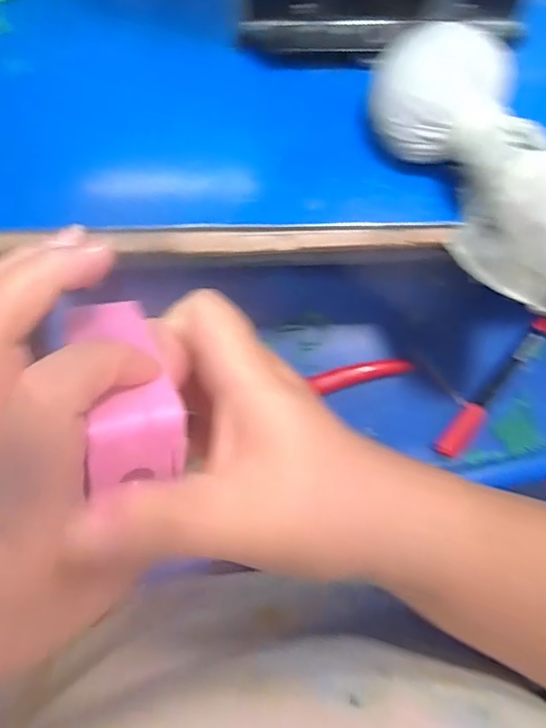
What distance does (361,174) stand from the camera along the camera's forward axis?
1.601 feet

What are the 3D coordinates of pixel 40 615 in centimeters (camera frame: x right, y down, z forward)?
(-6.9, 7.1, 16.7)

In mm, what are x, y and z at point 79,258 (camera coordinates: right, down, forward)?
(-57, -33, 151)

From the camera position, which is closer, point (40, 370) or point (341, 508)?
point (40, 370)

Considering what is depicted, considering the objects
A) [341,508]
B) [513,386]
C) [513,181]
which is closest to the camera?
[341,508]

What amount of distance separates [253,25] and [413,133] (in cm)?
10.8

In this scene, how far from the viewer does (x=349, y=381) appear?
380mm

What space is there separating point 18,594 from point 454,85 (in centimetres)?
26.4

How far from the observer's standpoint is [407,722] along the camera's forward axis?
8.51 inches

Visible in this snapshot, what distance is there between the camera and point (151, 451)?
16.0 centimetres

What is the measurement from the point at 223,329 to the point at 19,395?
0.071m

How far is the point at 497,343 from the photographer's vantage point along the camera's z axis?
15.17 inches

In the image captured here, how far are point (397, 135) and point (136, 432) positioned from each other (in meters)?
0.187

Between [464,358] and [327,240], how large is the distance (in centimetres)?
17.2

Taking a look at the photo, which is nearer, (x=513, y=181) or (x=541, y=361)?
(x=513, y=181)

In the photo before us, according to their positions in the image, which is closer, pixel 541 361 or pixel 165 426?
pixel 165 426

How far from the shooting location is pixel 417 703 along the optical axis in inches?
8.78

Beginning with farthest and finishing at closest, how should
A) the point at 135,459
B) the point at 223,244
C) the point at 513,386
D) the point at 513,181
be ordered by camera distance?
the point at 513,386, the point at 223,244, the point at 513,181, the point at 135,459

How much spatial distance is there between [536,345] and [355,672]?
25.1 centimetres

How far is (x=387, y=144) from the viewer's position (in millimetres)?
249

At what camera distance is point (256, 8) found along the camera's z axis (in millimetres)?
248

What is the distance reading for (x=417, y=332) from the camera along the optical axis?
393mm

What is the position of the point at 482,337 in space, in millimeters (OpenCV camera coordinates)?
(156, -25, 385)
